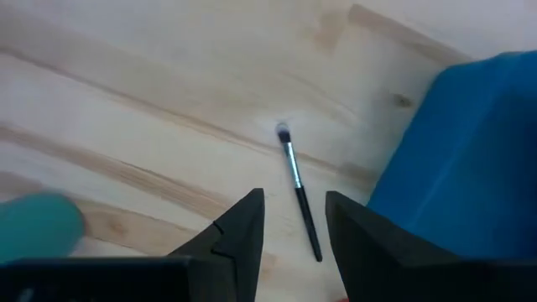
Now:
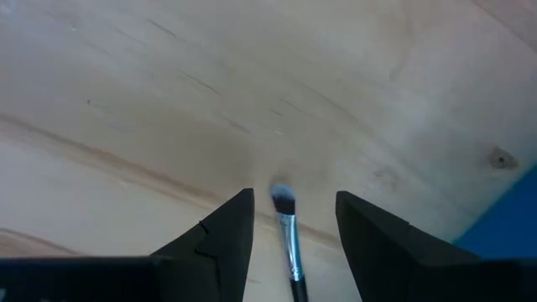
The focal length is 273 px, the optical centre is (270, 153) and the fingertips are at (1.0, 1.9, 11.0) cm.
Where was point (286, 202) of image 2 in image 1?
[285, 134]
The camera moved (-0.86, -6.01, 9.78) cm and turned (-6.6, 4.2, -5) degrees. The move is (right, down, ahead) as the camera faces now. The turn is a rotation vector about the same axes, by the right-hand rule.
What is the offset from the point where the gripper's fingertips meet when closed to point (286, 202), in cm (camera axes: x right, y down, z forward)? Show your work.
Same point in image 1: (285, 134)
Lens distortion: small
Corrected for the turn = (285, 134) rotated by (6.6, -4.2, 5) degrees = (268, 103)
Parallax in y = 103 - 202 = -99 px
Pixels from centre = 103 - 153 = -50 px
Depth = (focal length * move down - pixels from centre * move ahead) / parallax = (273 * (-6.01) - (-50) * 9.78) / (-99) = (-1640.73 - (-489)) / (-99) = -1151.73 / (-99) = 11.6 cm
Right of the camera = (x - centre x) * depth / focal length = (286 - 270) * 11.6 / 273 = 0.7 cm
Down from the camera = (y - centre y) * depth / focal length = (202 - 153) * 11.6 / 273 = 2.1 cm
Offset = (right, down, depth) - fingertips = (0.7, 2.1, 11.6) - (1.0, 1.9, 11.0) = (-0.3, 0.2, 0.6) cm
Between the fingers? maybe
